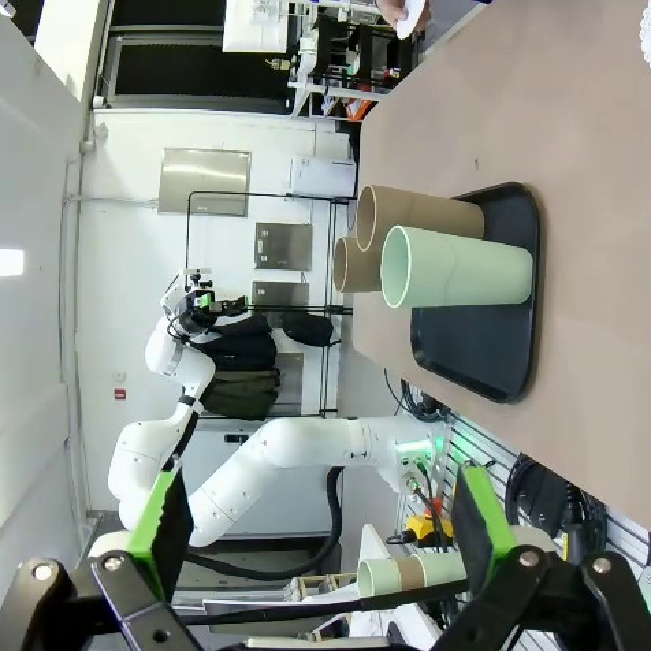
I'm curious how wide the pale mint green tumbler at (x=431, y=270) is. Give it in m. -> 0.073m
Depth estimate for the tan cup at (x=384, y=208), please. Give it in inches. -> 22.6in
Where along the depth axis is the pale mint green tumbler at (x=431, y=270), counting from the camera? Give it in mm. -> 474mm
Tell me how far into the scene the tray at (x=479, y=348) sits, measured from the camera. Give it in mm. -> 636mm
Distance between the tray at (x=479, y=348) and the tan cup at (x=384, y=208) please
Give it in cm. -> 22.5cm
